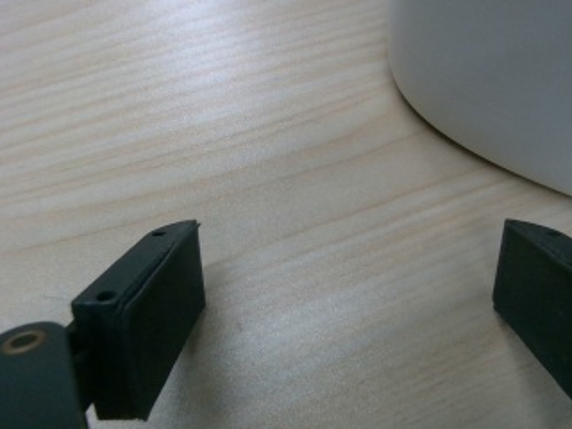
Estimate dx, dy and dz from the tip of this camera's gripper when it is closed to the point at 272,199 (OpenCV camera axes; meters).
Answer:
(-0.023, -0.012, 0.010)

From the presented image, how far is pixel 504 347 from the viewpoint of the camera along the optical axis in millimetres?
96

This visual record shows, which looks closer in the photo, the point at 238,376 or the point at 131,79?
the point at 238,376

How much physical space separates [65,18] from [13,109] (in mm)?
52

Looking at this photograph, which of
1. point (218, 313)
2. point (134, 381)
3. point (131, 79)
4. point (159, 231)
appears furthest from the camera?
point (131, 79)

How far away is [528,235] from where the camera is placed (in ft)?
0.254

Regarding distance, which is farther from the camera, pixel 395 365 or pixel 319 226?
pixel 319 226

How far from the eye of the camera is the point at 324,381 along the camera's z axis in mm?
95

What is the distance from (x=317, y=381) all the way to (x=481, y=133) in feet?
0.306

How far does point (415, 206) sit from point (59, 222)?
4.26 inches

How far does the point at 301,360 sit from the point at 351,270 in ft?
0.091

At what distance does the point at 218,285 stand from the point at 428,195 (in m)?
0.069

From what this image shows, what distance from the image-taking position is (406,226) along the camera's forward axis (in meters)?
0.114

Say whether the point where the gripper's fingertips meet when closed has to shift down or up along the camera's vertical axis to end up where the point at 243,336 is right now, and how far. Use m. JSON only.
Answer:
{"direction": "down", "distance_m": 0.024}

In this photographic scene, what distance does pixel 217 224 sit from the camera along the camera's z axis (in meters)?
0.119

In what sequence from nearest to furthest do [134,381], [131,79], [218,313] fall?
[134,381], [218,313], [131,79]

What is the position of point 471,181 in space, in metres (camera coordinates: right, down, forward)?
(0.060, -0.011, 0.121)

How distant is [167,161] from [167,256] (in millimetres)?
64

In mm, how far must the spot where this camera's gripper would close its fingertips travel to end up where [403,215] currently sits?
19

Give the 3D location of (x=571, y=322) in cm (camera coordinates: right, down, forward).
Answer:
(5.2, 2.0, 6.6)

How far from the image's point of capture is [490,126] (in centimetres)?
12.2

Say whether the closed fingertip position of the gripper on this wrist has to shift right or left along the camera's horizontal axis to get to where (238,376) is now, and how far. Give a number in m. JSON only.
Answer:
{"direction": "left", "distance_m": 0.031}

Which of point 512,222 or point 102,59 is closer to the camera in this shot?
point 512,222

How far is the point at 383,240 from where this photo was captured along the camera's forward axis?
113 millimetres

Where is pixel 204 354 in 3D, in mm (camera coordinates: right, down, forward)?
(-20, 36, 101)

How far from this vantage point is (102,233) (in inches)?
4.70

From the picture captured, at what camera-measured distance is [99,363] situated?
0.063 meters
